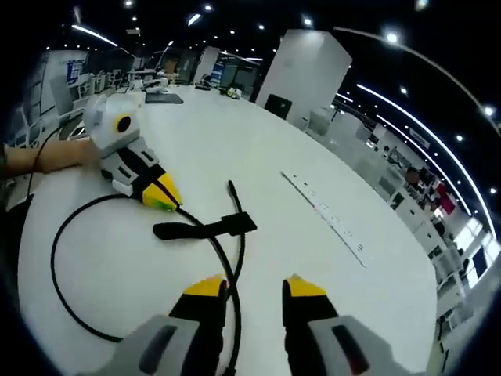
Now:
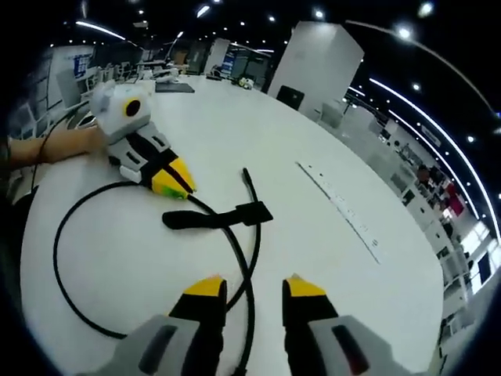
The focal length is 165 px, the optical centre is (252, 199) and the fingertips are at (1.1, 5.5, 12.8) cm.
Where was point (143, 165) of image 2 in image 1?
[134, 179]
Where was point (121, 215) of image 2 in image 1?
[114, 226]
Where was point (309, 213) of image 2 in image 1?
[293, 221]
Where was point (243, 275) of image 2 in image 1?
[229, 282]
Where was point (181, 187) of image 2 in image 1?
[169, 200]
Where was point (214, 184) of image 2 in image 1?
[201, 196]
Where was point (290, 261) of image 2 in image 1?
[275, 267]
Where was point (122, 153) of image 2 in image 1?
[114, 168]
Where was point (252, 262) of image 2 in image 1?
[237, 270]
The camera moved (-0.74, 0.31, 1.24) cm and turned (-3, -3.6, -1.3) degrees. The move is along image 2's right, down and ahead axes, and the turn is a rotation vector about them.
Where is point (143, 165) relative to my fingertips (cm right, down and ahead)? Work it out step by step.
In image 1: (134, 179)
Lens distortion: too large to triangulate
Depth ≈ 16.9 cm
Right of the camera ≈ -13.4 cm
Down from the camera ≈ -4.1 cm
Offset = (right, down, depth) - fingertips = (-13.4, -4.1, 16.9) - (1.1, 5.5, 12.8) = (-14.5, -9.6, 4.1) cm
Would the fingertips close on that exact spot? no
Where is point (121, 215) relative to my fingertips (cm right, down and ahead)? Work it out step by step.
In image 1: (114, 226)
Lens distortion: too large to triangulate
Depth ≈ 15.3 cm
Right of the camera ≈ -15.8 cm
Down from the camera ≈ 1.9 cm
Offset = (right, down, depth) - fingertips = (-15.8, 1.9, 15.3) - (1.1, 5.5, 12.8) = (-16.9, -3.6, 2.5) cm
Would the fingertips close on that exact spot? no
